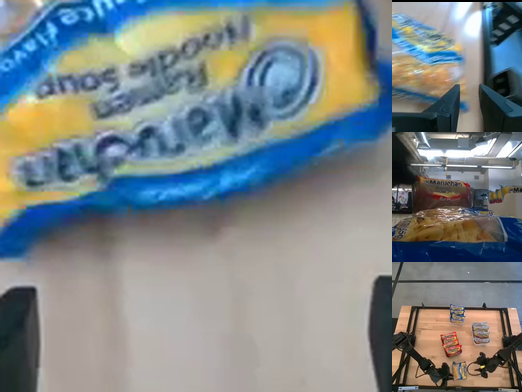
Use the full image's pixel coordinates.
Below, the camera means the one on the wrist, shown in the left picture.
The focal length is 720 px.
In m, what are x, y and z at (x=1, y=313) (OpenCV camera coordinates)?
(-0.026, 0.016, 0.092)

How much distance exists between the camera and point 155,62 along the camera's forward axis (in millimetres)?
188

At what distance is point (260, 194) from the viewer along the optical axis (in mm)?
204

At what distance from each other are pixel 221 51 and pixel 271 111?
2.0 cm

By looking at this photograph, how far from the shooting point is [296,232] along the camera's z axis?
0.197m

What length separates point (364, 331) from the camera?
0.596ft

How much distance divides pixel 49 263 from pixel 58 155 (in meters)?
0.036

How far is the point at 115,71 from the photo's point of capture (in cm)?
19.0

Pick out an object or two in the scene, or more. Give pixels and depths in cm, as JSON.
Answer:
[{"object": "packet", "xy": [166, 49], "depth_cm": 18.8}]

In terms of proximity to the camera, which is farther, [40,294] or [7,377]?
[40,294]

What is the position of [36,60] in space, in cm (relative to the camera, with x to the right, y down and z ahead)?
(-4.4, -3.7, 19.4)

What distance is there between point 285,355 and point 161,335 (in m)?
0.033

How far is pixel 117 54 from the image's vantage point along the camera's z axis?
0.190m

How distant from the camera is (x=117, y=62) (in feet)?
0.622

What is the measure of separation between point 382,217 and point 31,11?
11.1 cm

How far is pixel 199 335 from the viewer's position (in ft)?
0.626

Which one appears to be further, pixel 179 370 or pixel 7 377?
pixel 179 370
